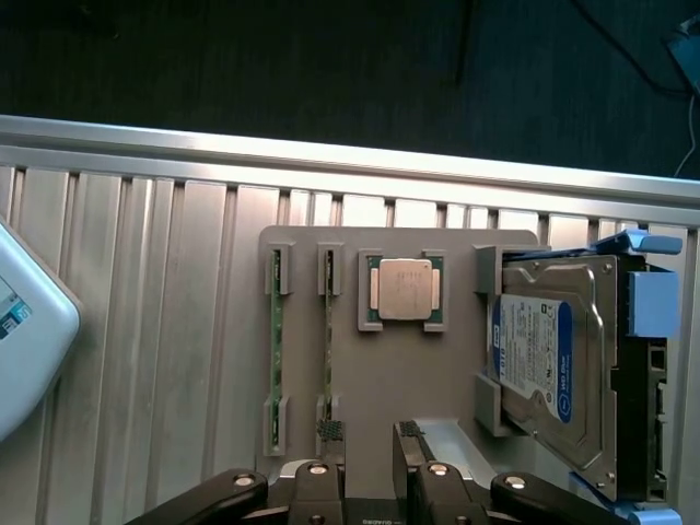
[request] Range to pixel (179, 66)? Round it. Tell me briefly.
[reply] That's 46 inches.
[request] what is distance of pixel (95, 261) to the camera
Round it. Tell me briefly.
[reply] I'd estimate 13 inches.
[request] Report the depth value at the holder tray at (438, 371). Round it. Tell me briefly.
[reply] Close to 13 inches.
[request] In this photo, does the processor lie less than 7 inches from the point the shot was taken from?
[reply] Nope.
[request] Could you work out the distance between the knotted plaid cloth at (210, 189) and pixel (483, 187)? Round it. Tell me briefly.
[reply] I don't see the knotted plaid cloth anywhere in the frame.
